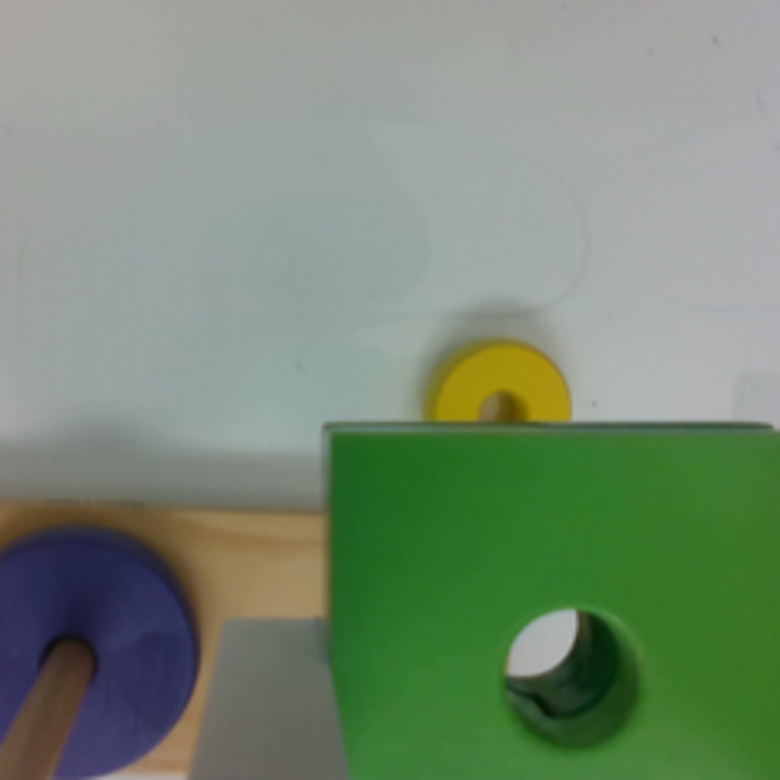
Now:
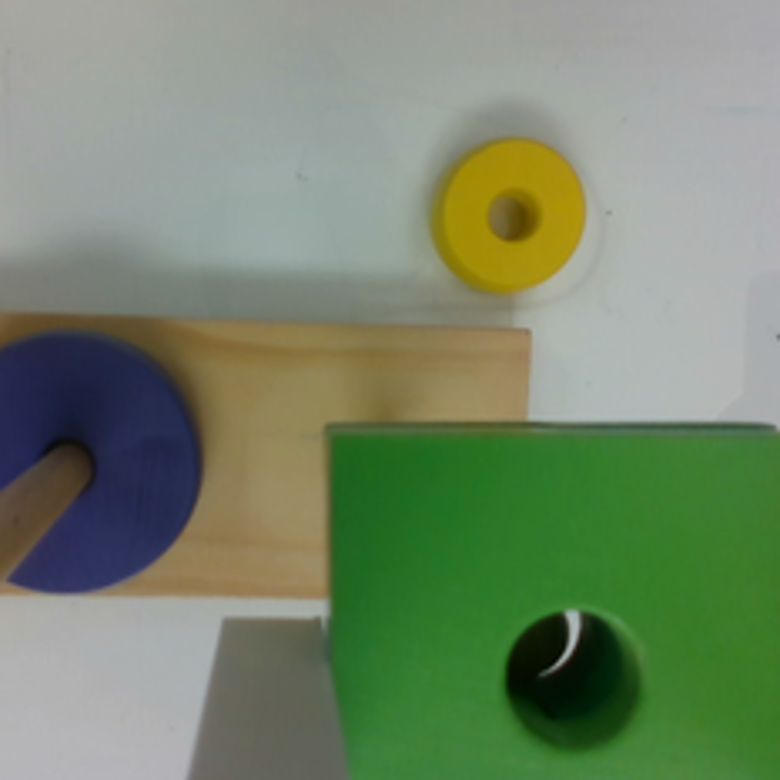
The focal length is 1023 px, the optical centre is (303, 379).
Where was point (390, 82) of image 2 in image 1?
[386, 279]
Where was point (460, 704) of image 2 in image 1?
moved
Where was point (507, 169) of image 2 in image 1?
[496, 371]
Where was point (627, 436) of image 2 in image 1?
on the gripper
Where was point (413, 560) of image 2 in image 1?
moved
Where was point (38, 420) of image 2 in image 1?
[44, 618]
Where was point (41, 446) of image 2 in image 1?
[46, 643]
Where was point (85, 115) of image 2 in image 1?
[95, 306]
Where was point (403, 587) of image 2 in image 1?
moved
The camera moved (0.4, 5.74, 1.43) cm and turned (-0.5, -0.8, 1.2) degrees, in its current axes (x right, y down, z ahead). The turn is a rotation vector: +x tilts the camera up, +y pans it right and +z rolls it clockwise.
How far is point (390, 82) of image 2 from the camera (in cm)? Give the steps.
In image 1: (386, 279)
Lens distortion: small
With the camera's turn undone = (386, 279) rotated by (0.5, 0.8, -1.2) degrees = (398, 268)
Disparity in y = 268 - 82 = 186 px
Pixels from centre = 268 - 379 = -111 px
Depth = (focal length * move down - pixels from centre * move ahead) / disparity = (1023 * 5.74 - (-111) * 1.43) / 186 = (5872.02 - (-158.73)) / 186 = 6030.75 / 186 = 32.4 cm
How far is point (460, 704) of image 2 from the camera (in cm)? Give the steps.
In image 1: it moved, so can't triangulate
Estimated depth: about 10.8 cm
